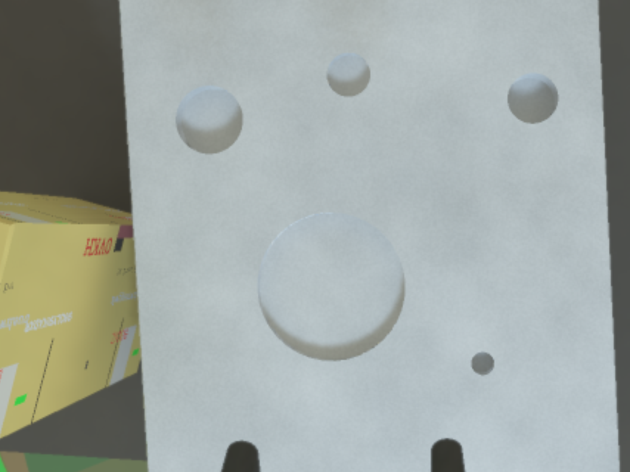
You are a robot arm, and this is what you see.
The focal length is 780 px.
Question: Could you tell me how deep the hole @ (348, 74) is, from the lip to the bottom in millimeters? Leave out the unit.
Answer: 4

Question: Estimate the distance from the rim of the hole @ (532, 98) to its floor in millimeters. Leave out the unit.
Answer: 8

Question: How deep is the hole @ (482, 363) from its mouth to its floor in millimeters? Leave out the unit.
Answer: 4

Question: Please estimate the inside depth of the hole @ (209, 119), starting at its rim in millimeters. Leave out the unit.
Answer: 6

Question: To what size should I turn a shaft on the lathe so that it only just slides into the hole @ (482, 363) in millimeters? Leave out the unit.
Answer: 7

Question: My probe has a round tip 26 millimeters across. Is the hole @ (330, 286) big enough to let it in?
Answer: Yes

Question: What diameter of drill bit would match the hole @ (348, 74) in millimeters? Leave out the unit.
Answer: 13

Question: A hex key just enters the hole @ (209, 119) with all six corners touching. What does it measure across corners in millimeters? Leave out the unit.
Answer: 21

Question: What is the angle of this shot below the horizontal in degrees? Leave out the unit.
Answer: 82

